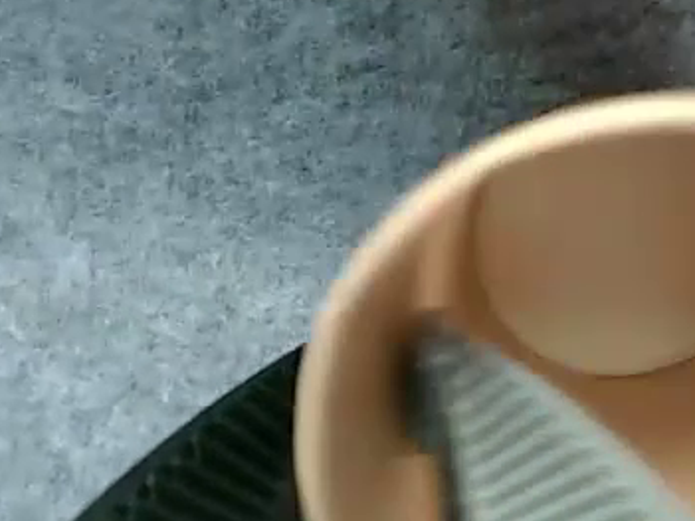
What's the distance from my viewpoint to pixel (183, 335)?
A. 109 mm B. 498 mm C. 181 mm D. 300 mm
C
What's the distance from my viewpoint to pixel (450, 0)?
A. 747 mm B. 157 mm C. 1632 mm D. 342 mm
B
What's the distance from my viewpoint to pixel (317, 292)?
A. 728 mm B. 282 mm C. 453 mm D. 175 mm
D
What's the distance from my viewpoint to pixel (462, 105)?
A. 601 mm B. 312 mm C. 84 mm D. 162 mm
D
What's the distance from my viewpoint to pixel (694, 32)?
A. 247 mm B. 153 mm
B
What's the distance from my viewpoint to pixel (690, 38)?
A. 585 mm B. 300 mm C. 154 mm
C
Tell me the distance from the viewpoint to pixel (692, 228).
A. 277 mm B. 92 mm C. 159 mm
C
